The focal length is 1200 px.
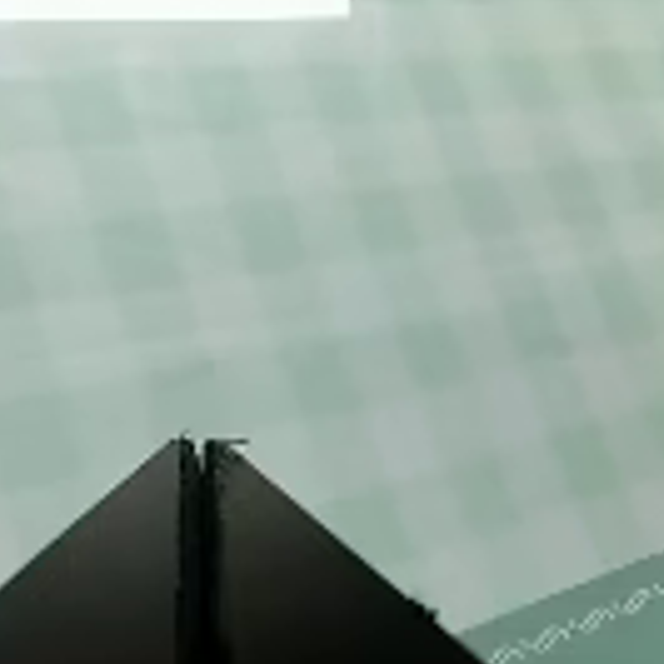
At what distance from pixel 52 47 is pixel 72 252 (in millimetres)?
111

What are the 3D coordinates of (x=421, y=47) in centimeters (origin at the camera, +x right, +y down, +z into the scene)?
(5.4, -17.1, 72.4)

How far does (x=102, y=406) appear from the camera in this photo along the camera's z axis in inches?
20.80

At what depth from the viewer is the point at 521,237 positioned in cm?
71.1

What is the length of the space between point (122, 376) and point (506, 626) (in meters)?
0.228

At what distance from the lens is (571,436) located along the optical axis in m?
0.675

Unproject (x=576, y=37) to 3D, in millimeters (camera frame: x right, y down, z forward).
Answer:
(161, -195, 808)

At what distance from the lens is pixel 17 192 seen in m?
0.543

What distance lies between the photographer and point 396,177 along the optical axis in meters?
0.675

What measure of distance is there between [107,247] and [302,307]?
107 millimetres

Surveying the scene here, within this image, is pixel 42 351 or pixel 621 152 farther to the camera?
pixel 621 152

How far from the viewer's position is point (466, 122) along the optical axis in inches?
28.40

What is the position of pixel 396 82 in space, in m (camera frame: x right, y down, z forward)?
(0.038, -0.146, 0.702)

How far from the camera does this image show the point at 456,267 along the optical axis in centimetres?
67.5

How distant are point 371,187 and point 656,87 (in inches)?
10.84

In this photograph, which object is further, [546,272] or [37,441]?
[546,272]

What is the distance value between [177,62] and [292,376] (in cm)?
17.7

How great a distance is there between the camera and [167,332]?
559mm

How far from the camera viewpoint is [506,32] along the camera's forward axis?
0.771 metres

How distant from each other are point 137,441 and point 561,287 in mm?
295
